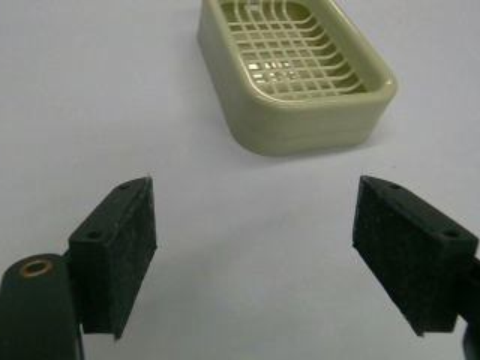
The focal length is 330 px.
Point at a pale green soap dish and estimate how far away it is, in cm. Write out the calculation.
Location: (305, 80)
Opposite edges: (212, 78), (393, 78)
Span in pixels = 393 − 212 = 181 px
Physical span ≈ 9.7 cm
Distance = focal length × physical span ÷ span in pixels = 330 × 9.7 ÷ 181 = 17.7 cm
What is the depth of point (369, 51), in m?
0.180
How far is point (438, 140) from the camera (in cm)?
19.2
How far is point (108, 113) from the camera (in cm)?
17.3
